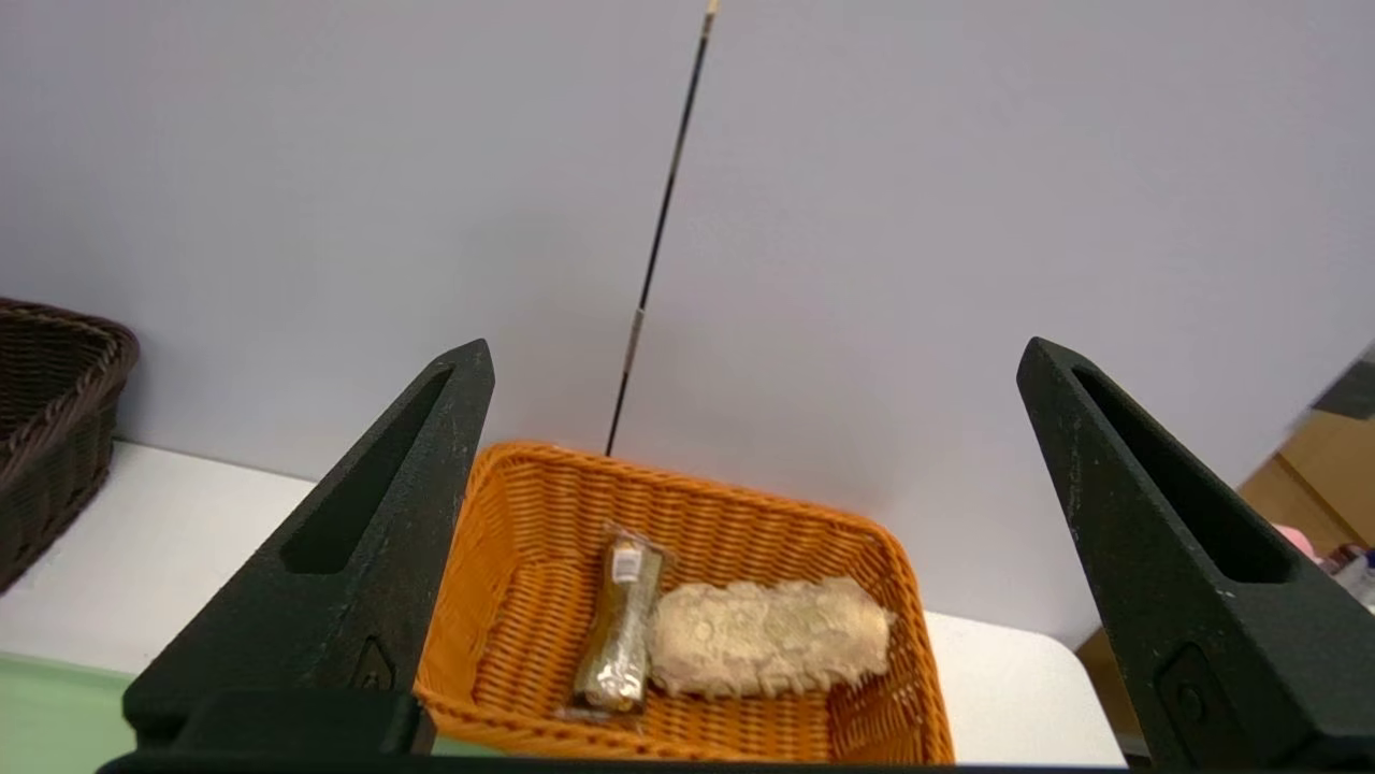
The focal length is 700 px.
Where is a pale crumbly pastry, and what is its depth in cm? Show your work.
Position in the image: (768, 634)
Edges: (649, 643), (891, 634)
Apparent size = √((891 − 649)² + (643 − 634)²) = 242 px
Real size ≈ 14.4 cm
Distance = focal length × real size / apparent size = 700 × 14.4 / 242 = 41.7 cm
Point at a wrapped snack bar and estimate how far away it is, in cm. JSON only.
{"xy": [622, 624], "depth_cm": 41.5}
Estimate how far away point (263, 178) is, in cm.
37.6
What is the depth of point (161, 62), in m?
0.34
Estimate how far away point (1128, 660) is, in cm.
9.2
